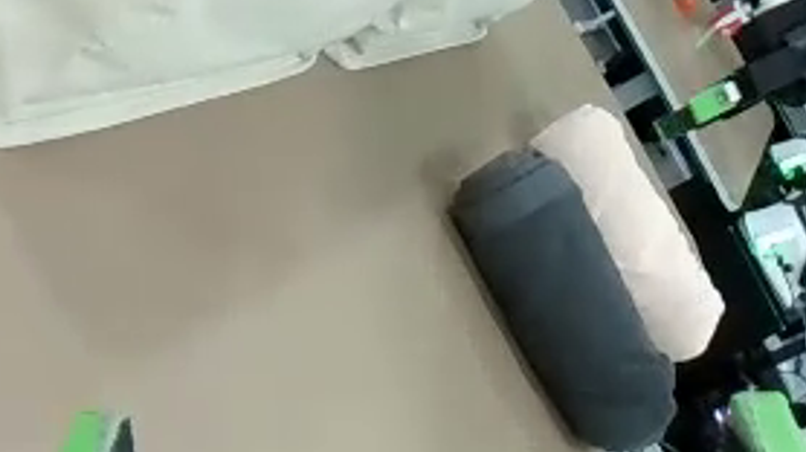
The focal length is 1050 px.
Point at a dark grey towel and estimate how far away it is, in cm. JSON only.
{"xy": [529, 236], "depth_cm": 64.1}
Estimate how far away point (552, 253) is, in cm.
64.0
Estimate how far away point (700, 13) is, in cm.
244.8
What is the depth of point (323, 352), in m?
0.495
